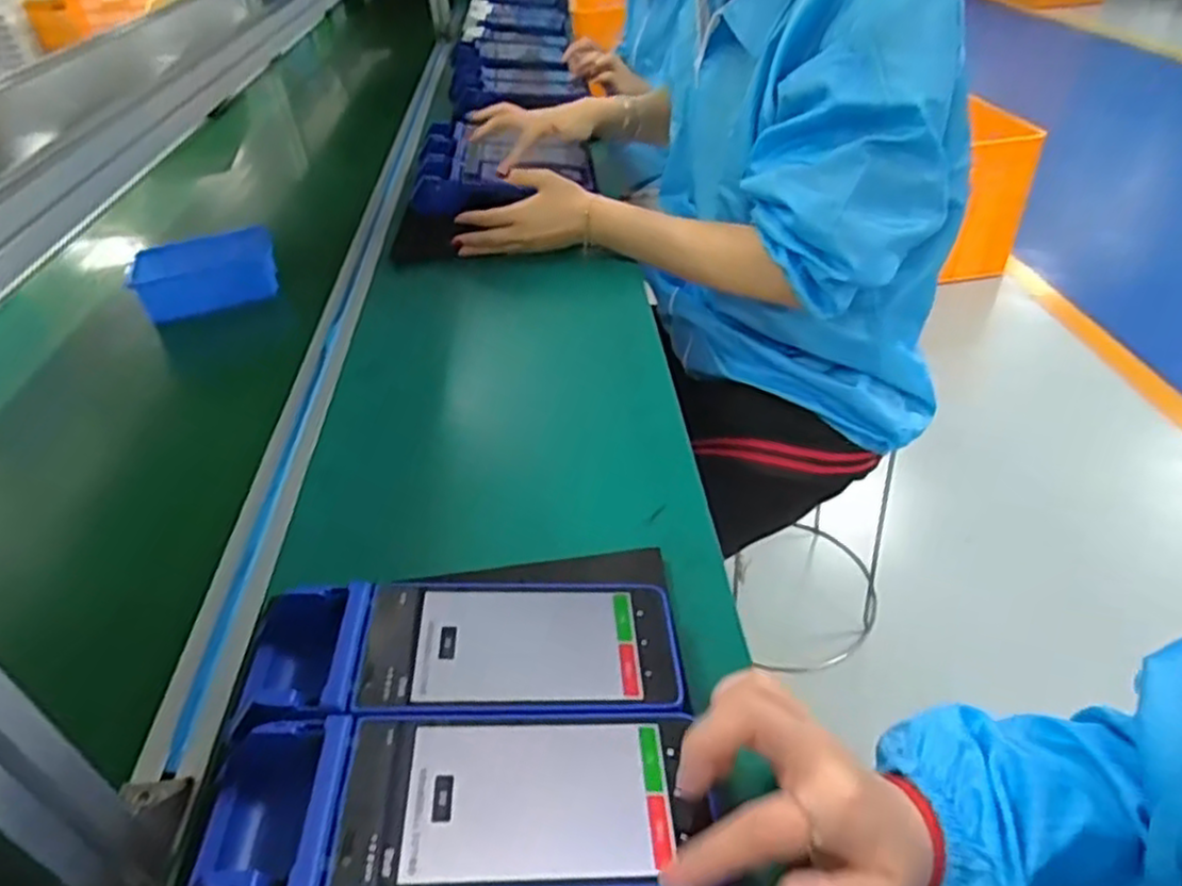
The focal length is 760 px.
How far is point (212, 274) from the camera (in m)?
0.793
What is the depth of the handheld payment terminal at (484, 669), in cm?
39.9
